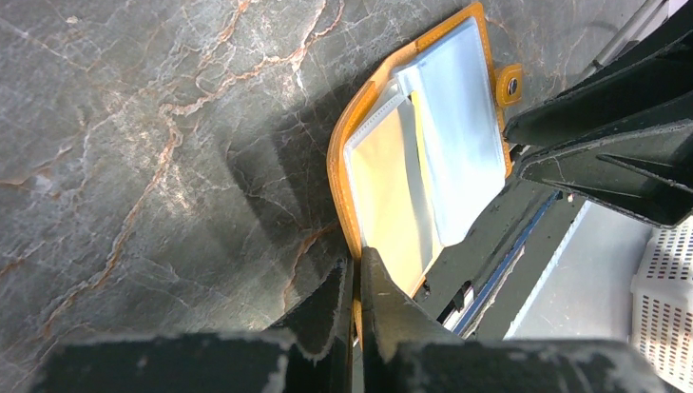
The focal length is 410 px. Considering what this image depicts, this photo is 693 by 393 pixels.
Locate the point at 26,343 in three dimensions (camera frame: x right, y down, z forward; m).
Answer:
(-0.077, 0.035, 0.100)

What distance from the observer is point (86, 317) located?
108mm

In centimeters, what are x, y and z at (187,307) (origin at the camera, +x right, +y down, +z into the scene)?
(-4.8, 3.4, 12.7)

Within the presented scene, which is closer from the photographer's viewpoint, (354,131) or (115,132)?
(115,132)

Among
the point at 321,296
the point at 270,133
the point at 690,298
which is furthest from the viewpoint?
the point at 690,298

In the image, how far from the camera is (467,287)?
9.84 inches

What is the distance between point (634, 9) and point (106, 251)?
558mm

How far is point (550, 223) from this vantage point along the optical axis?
32.8cm

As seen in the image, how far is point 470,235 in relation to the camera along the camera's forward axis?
0.804ft

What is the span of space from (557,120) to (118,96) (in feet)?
0.658

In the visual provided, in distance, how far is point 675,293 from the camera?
0.557m

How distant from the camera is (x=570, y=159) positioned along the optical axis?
0.608 feet

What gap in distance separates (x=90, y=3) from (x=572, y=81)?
34.8 centimetres

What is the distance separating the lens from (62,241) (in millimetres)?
103

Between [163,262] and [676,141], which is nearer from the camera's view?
[163,262]

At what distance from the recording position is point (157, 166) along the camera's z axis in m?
0.116

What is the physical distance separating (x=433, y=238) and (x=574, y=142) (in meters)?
0.077

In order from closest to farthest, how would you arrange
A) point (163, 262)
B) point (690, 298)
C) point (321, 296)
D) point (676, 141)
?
point (321, 296)
point (163, 262)
point (676, 141)
point (690, 298)

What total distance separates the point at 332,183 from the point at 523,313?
0.807ft

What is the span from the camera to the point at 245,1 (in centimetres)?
12.8

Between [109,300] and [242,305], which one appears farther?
[242,305]

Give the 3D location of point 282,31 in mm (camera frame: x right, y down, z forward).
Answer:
(-21, -55, 139)

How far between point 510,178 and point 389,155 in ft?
0.483
